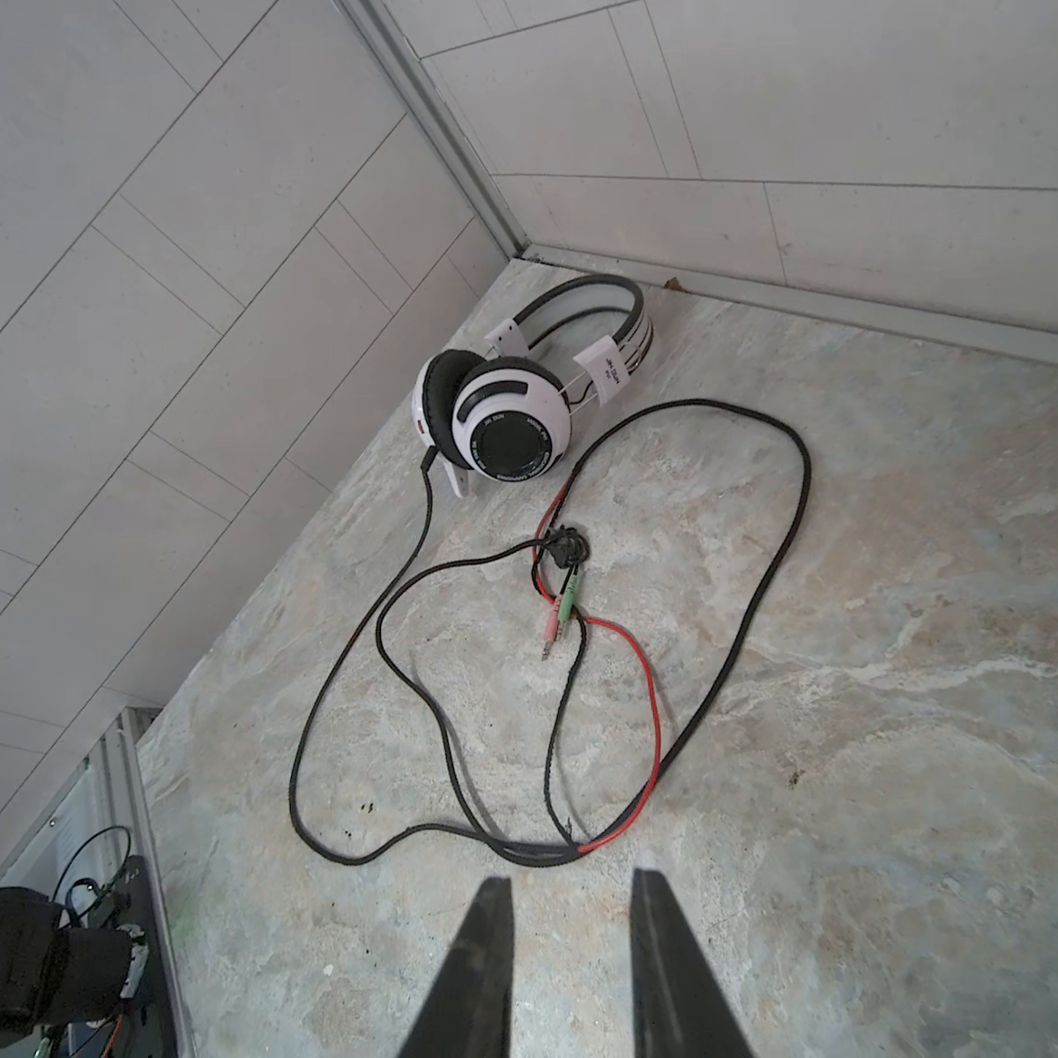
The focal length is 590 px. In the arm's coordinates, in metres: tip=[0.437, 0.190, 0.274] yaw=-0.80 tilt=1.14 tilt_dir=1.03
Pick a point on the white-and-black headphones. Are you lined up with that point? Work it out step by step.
White-and-black headphones: pixel (512, 420)
Where the gripper would land if lowered straight down: (820, 972)
Error right in the picture ≈ -0.139 m
Error up in the picture ≈ 0.344 m
Picture right, in the arm's axes = (cos(yaw), sin(yaw)) = (cos(-0.80), sin(-0.80)) = (0.697, -0.717)
Picture up, in the arm's axes = (-sin(yaw), cos(yaw)) = (0.717, 0.697)
Move = error right * picture right + error up * picture up = -0.139 * (0.697, -0.717) + 0.344 * (0.717, 0.697) = (0.150, 0.339) m
Target = tip + move = (0.437, 0.190) + (0.150, 0.339) = (0.587, 0.529) m
Length of the move = sqrt(0.150^2 + 0.339^2) = 0.371 m
Lined up (within 0.02 m)? 0.371 >= 0.02, so no
